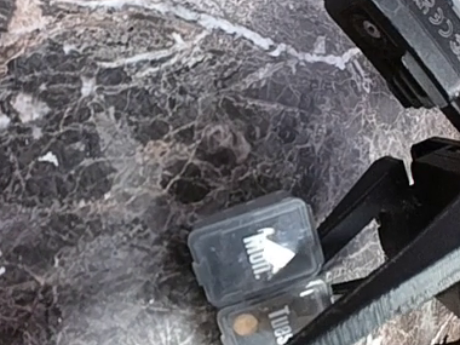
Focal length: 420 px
> The small printed box at (257, 248) width? Reply in plain English.
The small printed box at (257, 248) measures 39 mm across.
> What depth does the camera see the small printed box at (257, 248) at? Reply in plain English.
Measured from the camera, the small printed box at (257, 248) is 125 mm away.
